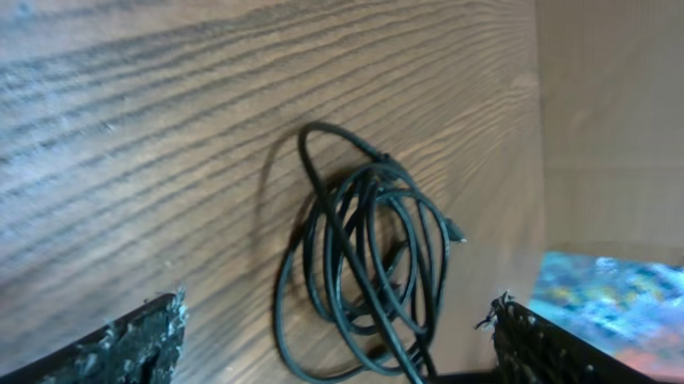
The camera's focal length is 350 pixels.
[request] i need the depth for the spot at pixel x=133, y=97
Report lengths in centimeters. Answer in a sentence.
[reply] The depth at the spot at pixel x=133, y=97 is 11.9 centimetres.
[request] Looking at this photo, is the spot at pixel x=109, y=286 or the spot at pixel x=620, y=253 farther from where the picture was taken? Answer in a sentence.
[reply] Between the spot at pixel x=109, y=286 and the spot at pixel x=620, y=253, the one lying at greater depth is the spot at pixel x=620, y=253.
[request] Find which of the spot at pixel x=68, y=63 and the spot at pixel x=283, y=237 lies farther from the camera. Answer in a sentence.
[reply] Comparing the spot at pixel x=283, y=237 and the spot at pixel x=68, y=63, the more distant object is the spot at pixel x=283, y=237.
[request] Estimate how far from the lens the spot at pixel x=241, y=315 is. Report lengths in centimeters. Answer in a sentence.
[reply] Seen from the camera, the spot at pixel x=241, y=315 lies at a depth of 15.5 centimetres.
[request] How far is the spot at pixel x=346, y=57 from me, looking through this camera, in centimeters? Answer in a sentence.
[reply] Looking through the camera, the spot at pixel x=346, y=57 is about 21.1 centimetres away.
